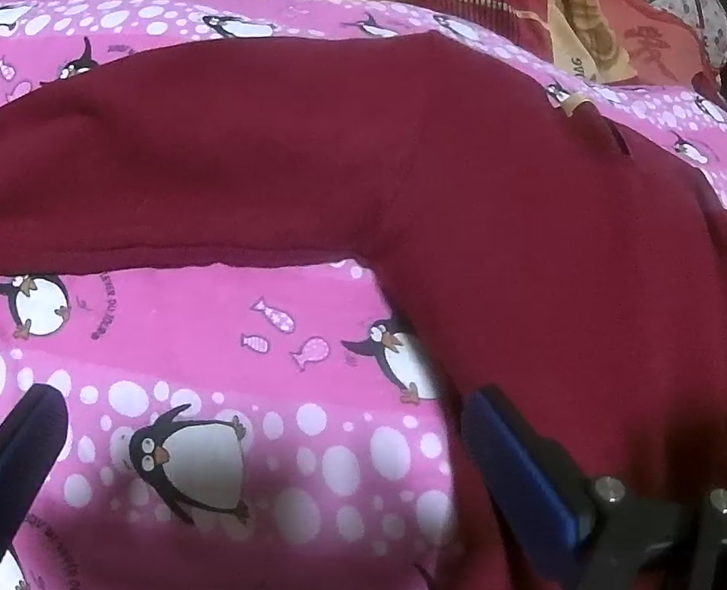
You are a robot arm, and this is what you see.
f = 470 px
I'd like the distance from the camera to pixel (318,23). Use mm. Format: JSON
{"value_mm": 314}

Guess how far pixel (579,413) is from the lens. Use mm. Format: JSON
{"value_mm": 197}

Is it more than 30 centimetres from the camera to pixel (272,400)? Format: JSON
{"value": false}

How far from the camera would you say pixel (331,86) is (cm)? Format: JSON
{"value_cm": 23.9}

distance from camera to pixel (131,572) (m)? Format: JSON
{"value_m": 0.142}

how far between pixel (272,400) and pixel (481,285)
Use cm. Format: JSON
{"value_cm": 10.6}

